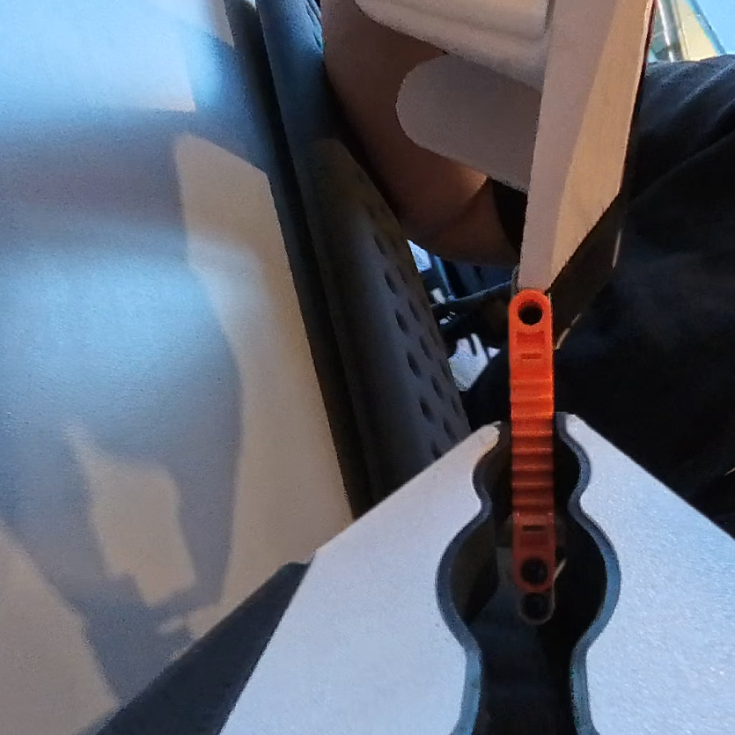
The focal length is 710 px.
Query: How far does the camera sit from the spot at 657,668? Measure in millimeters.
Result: 69
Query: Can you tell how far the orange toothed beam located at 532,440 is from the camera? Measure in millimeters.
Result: 128
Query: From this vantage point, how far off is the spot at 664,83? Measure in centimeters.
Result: 41.0
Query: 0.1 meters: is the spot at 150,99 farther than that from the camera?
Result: Yep
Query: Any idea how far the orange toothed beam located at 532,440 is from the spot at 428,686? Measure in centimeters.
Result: 6.4
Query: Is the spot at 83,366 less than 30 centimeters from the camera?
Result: Yep
